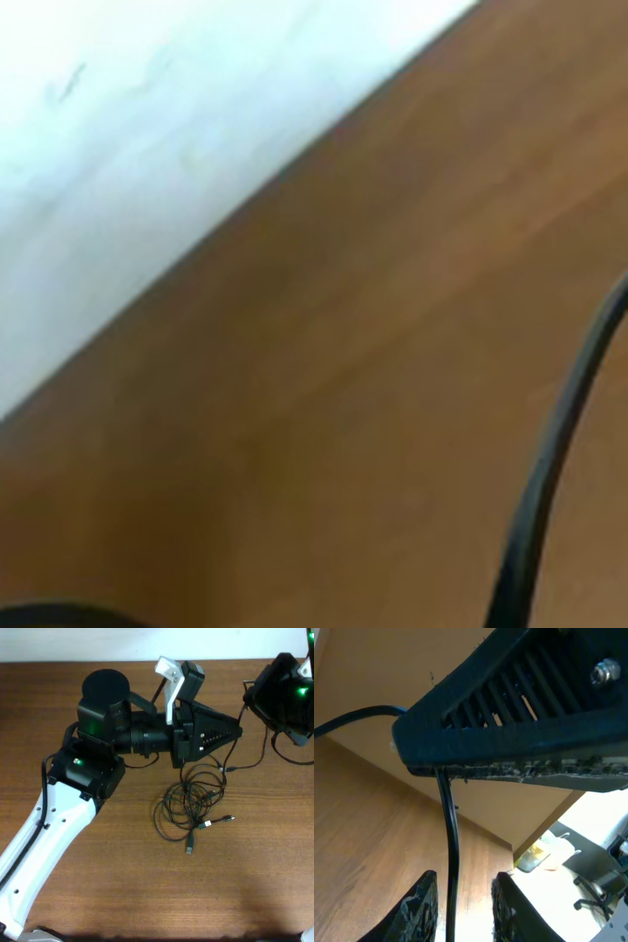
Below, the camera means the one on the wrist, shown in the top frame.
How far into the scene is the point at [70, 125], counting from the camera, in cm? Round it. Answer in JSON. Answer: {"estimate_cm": 70}
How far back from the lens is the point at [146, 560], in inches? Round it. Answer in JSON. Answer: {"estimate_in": 34}
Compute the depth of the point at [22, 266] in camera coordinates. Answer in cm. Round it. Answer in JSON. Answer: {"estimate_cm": 84}
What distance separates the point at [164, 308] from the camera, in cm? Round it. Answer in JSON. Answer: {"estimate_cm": 89}
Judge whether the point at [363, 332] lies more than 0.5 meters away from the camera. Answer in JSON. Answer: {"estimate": true}
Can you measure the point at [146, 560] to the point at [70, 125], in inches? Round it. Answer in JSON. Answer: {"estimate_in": 14}
